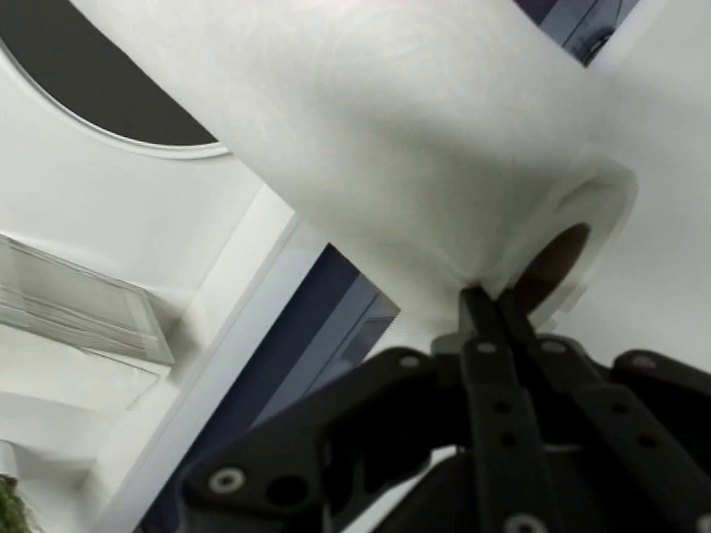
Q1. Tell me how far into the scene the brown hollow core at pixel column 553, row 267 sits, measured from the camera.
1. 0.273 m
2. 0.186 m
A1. 2.

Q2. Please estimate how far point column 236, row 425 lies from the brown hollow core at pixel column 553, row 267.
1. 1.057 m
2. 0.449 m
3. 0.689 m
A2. 1.

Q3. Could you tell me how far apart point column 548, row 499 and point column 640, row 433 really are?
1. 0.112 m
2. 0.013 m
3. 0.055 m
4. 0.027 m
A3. 4.

